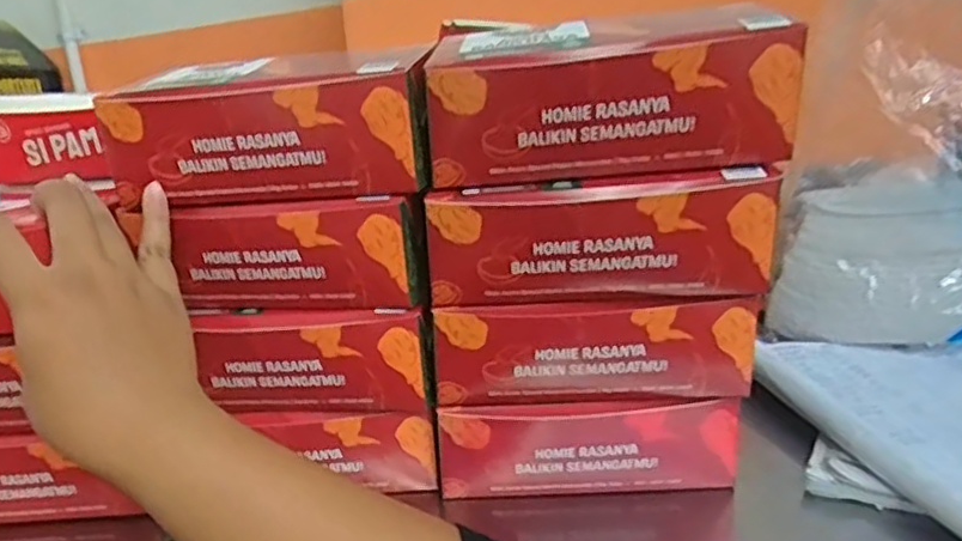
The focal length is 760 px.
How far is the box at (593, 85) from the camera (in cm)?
39.6
